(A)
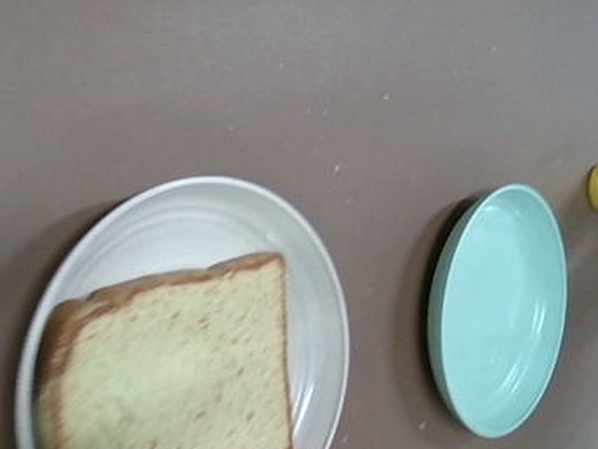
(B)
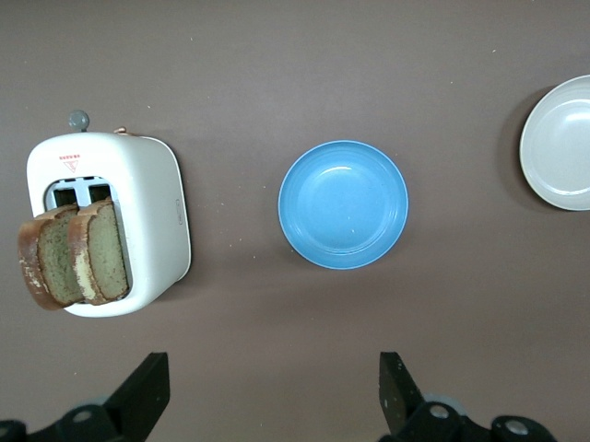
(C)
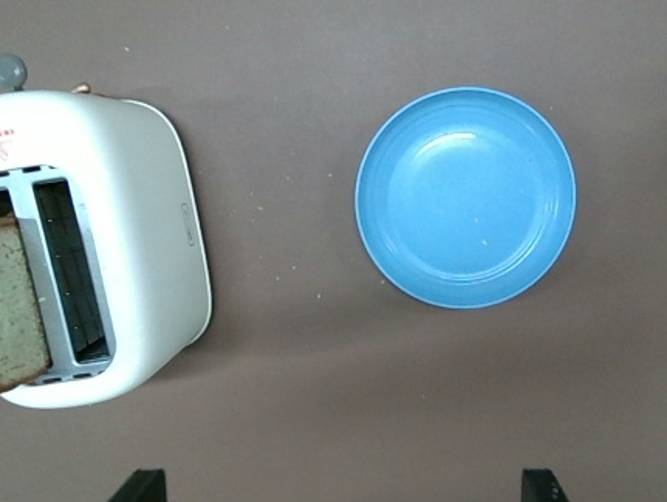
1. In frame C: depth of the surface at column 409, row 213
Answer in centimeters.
55.4 cm
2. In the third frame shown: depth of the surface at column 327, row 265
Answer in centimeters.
57.6 cm
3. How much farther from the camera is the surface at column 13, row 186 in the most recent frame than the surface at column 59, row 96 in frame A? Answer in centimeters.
12.4 cm
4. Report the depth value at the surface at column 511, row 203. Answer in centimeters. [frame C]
54.4 cm
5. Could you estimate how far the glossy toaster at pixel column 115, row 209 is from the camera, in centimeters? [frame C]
42.2 cm
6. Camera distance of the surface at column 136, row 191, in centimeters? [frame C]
44.6 cm
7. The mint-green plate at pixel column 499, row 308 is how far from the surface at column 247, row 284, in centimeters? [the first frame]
28.9 cm
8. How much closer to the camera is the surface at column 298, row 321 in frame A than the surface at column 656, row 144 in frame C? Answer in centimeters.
14.0 cm
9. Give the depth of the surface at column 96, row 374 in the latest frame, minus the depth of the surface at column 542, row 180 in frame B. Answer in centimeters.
-11.1 cm
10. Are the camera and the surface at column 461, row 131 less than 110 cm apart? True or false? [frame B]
true
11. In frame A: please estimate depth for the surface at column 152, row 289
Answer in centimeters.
31.5 cm
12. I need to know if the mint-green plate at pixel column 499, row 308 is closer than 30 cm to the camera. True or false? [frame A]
false
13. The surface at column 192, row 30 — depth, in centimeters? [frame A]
35.0 cm
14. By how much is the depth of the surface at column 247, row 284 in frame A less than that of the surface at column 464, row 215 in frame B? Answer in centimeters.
21.6 cm
